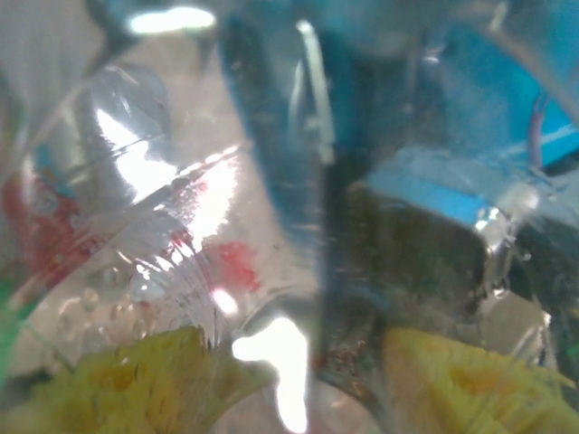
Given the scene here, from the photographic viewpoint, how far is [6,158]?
0.230m
